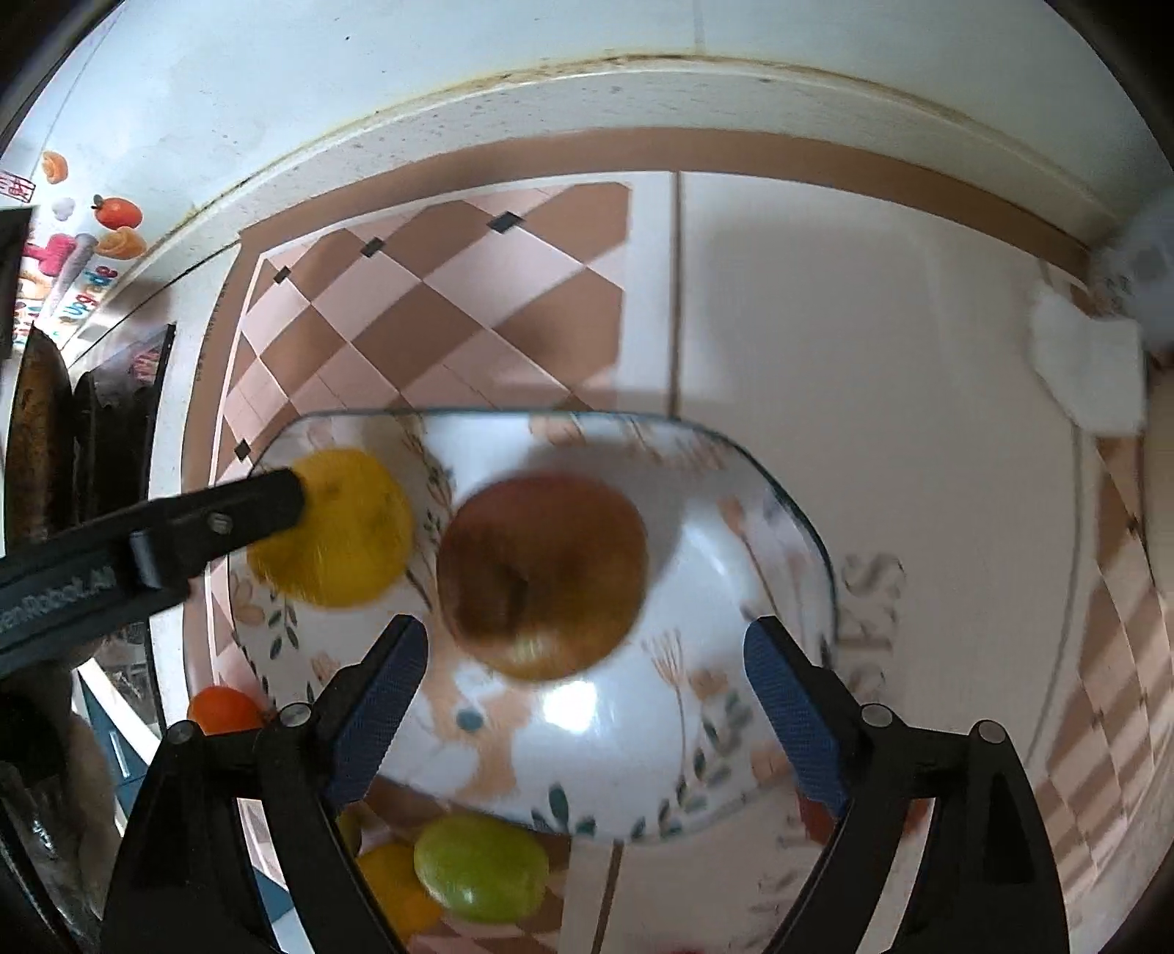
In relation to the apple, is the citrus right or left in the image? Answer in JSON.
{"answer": "left"}
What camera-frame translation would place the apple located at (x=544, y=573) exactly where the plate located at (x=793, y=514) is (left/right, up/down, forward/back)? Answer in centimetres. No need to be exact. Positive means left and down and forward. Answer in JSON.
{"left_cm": -8, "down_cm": -1, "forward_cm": 2}
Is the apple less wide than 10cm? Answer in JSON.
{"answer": true}
